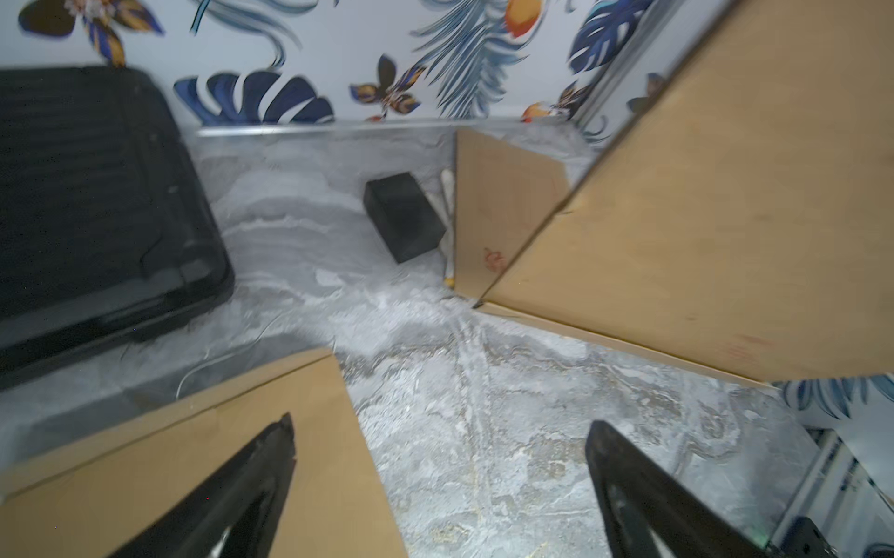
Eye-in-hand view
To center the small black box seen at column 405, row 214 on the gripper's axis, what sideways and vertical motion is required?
Move 47 mm left and 46 mm down.
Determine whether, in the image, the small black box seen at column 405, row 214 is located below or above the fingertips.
The small black box seen at column 405, row 214 appears above the fingertips in the image.
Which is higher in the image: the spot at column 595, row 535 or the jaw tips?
In the image, the jaw tips appear higher than the spot at column 595, row 535.
